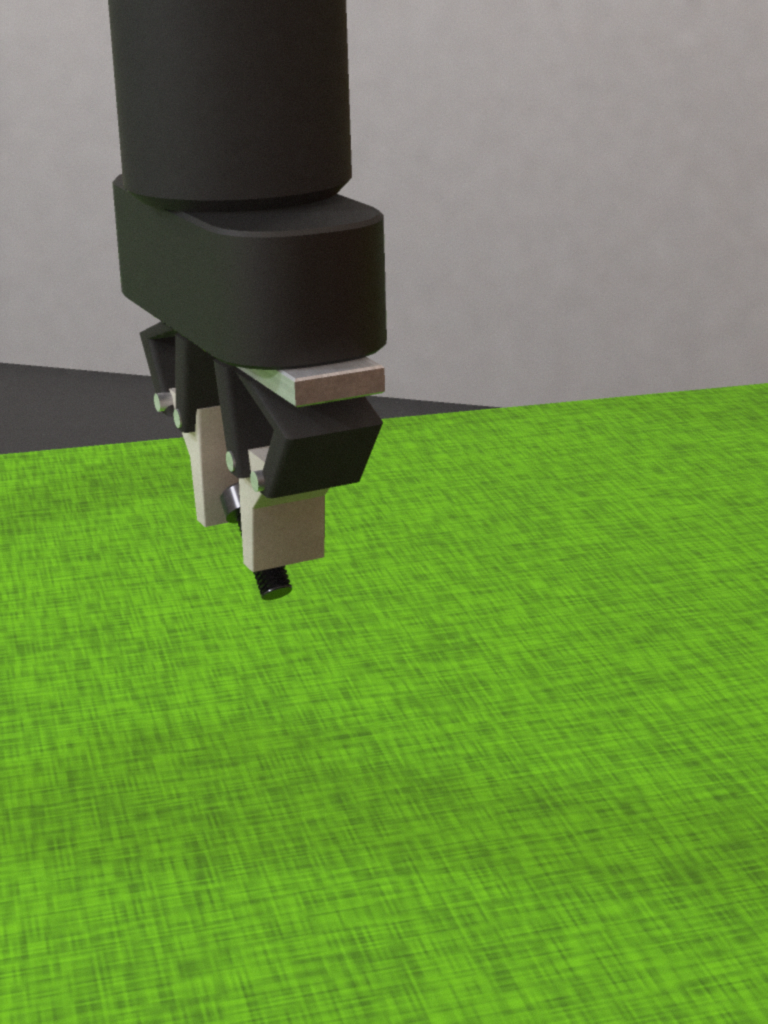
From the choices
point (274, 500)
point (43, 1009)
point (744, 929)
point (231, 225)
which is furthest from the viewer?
point (744, 929)

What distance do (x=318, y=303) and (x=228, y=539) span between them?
0.489 metres

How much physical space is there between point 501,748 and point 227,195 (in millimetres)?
332

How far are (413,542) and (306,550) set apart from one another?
16.95 inches

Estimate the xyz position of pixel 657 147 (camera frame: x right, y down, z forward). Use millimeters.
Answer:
(593, -790, 3556)

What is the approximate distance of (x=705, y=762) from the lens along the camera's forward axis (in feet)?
2.009

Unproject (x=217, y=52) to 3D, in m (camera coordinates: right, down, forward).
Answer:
(-0.033, -0.092, 0.328)

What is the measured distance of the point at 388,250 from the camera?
150.12 inches

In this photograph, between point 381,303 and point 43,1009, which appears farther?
point 43,1009

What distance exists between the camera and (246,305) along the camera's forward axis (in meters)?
0.328

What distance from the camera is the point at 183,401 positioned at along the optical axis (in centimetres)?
38.8

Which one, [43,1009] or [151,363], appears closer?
[151,363]

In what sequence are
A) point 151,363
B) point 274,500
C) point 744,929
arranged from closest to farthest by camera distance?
1. point 274,500
2. point 151,363
3. point 744,929

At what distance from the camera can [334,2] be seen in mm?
339

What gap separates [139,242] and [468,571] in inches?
16.60

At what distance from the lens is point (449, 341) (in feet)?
12.637

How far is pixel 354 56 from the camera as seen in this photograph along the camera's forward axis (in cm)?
367.1

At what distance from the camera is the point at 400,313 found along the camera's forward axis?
3.861 meters

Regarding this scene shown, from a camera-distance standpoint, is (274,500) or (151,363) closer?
(274,500)

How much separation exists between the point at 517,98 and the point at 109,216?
104.8cm

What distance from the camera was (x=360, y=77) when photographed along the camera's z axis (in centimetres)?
368.4

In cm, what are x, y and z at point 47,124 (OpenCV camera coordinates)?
(-80.8, -93.0, 394.0)

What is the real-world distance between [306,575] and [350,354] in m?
0.440
